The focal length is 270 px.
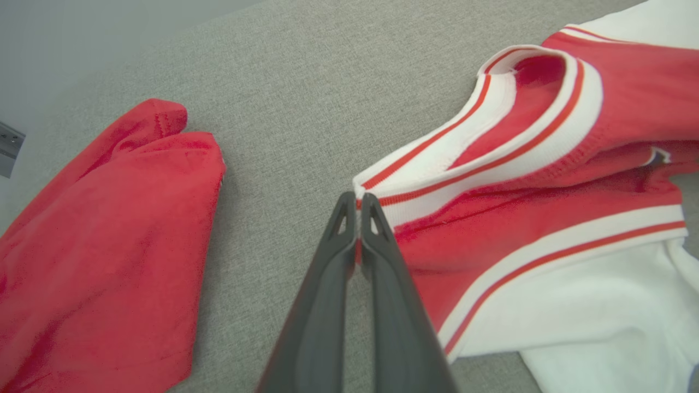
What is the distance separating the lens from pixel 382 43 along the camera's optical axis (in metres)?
0.22

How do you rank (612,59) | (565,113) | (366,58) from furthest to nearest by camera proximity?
(366,58), (612,59), (565,113)

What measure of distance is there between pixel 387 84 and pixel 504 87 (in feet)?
0.26

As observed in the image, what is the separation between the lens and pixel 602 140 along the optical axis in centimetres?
11.1

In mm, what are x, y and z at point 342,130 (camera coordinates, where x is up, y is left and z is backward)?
(40, 4, -184)

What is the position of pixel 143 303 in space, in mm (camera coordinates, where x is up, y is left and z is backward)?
(-56, 100, -126)

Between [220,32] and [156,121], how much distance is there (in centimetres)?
15.4

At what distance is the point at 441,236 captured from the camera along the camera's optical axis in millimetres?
136

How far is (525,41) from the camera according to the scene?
202 mm

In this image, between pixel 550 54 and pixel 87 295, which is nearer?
pixel 87 295

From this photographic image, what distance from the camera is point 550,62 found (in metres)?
0.15

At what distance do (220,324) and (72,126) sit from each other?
0.824ft

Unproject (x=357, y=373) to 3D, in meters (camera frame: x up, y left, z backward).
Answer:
(-0.089, -0.005, -0.127)

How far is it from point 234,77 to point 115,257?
0.16 metres

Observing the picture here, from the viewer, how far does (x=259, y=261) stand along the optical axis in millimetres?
153

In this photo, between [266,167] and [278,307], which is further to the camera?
[266,167]

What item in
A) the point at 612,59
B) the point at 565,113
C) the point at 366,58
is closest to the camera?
the point at 565,113

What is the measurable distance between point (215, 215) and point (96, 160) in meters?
0.08

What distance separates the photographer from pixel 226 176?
0.588 ft

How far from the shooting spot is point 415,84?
194 millimetres

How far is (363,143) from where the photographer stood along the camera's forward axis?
17.7 centimetres

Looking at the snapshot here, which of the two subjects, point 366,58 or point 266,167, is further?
point 366,58

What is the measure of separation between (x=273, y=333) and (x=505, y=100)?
19.1cm
